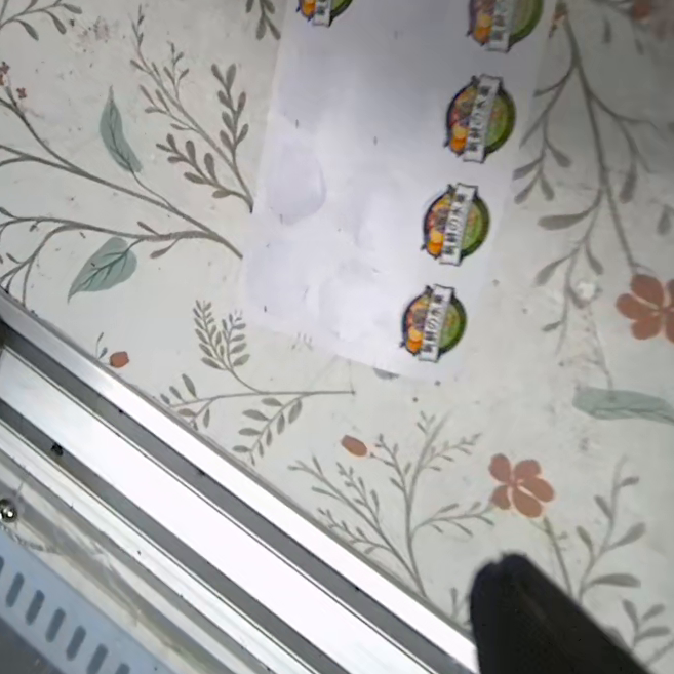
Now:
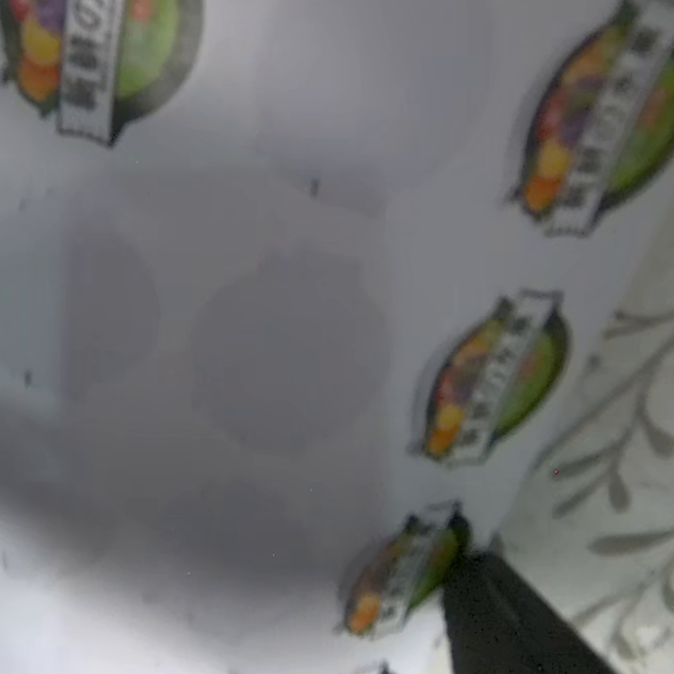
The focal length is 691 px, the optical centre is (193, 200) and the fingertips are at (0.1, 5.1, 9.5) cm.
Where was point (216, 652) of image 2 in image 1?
[366, 261]
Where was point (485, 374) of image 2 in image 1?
[473, 114]
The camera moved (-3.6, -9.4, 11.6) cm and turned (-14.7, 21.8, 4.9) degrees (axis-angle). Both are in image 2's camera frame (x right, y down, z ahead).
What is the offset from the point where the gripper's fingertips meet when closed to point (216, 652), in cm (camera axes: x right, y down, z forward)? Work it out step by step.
Match in image 1: (366, 261)
Lens distortion: small
Corrected for the turn = (366, 261) rotated by (14.7, -21.8, -4.9) degrees = (95, 77)
Disparity in y = 77 - 652 = -575 px
Pixels from centre = 77 - 200 = -123 px
Depth = (focal length * move down - pixels from centre * move ahead) / disparity = (691 * (-9.4) - (-123) * 11.6) / (-575) = (-6495.4 - (-1426.8)) / (-575) = -5068.6 / (-575) = 8.8 cm
Right of the camera ≈ 0.3 cm
Down from the camera ≈ 5.4 cm
Offset = (right, down, depth) - fingertips = (0.3, 5.4, 8.8) - (0.1, 5.1, 9.5) = (0.2, 0.3, -0.7) cm
If I closed now, would that point be between the fingertips? yes
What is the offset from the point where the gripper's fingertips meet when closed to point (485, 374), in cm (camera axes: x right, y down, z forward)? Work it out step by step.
Match in image 1: (473, 114)
Lens distortion: small
Corrected for the turn = (473, 114) rotated by (14.7, -21.8, -4.9) degrees = (188, -77)
Disparity in y = -77 - 374 = -451 px
Pixels from centre = -77 - 200 = -277 px
Depth = (focal length * move down - pixels from centre * move ahead) / disparity = (691 * (-9.4) - (-277) * 11.6) / (-451) = (-6495.4 - (-3213.2)) / (-451) = -3282.2 / (-451) = 7.3 cm
Right of the camera = (x - centre x) * depth / focal length = (485 - 193) * 7.3 / 691 = 3.1 cm
Down from the camera = (y - centre y) * depth / focal length = (374 - 200) * 7.3 / 691 = 1.8 cm
Offset = (right, down, depth) - fingertips = (3.1, 1.8, 7.3) - (0.1, 5.1, 9.5) = (3.0, -3.3, -2.2) cm
If I closed now, would that point be between the fingertips? no
